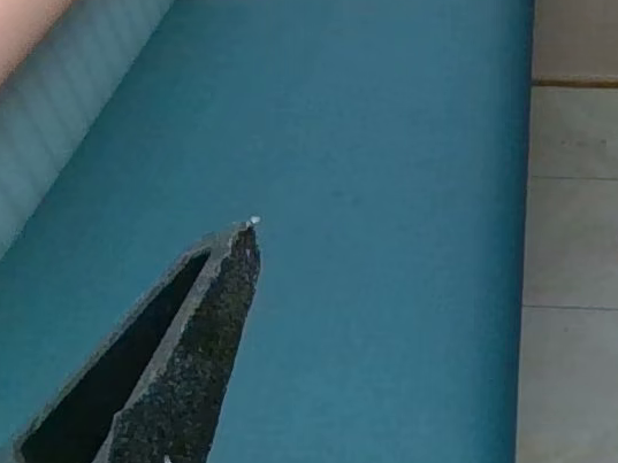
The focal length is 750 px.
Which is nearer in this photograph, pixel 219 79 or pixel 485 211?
pixel 485 211

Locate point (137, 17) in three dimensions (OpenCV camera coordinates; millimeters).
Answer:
(-217, -281, 1074)

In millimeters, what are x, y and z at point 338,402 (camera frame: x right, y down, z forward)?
(24, 135, 593)

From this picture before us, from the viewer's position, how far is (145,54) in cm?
104.3

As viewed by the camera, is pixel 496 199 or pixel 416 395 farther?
pixel 496 199

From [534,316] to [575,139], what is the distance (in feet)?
1.50

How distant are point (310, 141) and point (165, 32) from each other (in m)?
0.34

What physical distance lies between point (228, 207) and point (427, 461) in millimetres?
355

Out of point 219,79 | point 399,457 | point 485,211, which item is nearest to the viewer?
point 399,457

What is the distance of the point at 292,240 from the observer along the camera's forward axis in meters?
0.74

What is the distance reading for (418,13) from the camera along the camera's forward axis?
1.00 m

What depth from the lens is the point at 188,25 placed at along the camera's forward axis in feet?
3.54

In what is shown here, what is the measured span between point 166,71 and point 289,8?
0.19 metres

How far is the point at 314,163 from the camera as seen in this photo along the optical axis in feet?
2.68

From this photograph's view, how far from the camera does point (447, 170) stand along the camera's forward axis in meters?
0.77

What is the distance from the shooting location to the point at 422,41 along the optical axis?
0.95 metres

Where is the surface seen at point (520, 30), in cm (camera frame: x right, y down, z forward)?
(27.7, -26.6, 96.5)

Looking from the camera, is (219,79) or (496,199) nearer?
(496,199)

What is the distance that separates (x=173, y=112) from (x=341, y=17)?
0.26 m

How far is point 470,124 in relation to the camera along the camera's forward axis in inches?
32.23

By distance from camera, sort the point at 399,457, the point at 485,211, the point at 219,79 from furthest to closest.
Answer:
1. the point at 219,79
2. the point at 485,211
3. the point at 399,457

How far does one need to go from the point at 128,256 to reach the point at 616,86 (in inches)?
44.80

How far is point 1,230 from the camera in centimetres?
82.3
